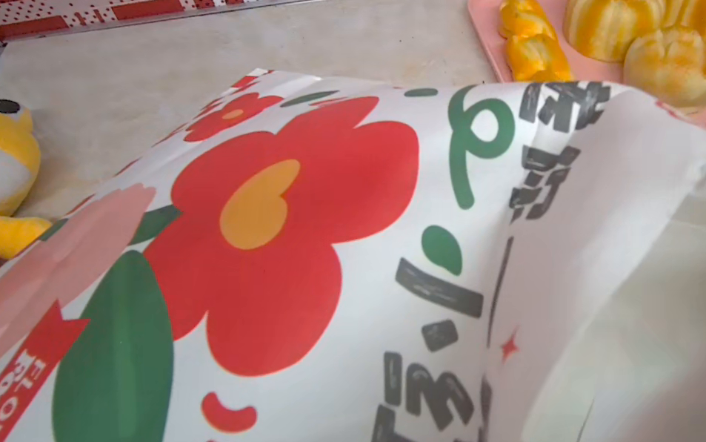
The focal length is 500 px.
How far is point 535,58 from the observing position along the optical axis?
378mm

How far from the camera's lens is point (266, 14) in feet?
1.767

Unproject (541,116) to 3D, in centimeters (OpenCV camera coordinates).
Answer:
(5.5, -2.9, 13.7)

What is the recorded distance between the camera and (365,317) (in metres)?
0.125

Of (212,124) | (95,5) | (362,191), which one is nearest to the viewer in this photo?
(362,191)

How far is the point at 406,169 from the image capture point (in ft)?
0.467

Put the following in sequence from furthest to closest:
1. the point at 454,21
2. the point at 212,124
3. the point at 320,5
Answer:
1. the point at 320,5
2. the point at 454,21
3. the point at 212,124

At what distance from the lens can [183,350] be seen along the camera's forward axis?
0.133 metres

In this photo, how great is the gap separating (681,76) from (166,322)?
1.187ft

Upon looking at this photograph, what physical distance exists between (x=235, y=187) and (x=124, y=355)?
0.049m

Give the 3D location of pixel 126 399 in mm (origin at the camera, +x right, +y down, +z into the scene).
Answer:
(-47, 37, 131)

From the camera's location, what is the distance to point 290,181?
0.506ft

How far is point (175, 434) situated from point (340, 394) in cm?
3.5

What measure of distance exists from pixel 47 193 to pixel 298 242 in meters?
0.360

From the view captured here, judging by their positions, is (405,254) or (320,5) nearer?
(405,254)

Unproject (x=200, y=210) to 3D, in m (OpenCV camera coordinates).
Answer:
(-0.041, -0.004, 0.161)

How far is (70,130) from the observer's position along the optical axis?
18.83 inches

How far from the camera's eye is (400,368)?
0.391ft

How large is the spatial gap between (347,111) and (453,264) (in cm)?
6.7

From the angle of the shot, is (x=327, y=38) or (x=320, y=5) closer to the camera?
(x=327, y=38)

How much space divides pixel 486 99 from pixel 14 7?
605 millimetres

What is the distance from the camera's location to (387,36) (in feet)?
1.575
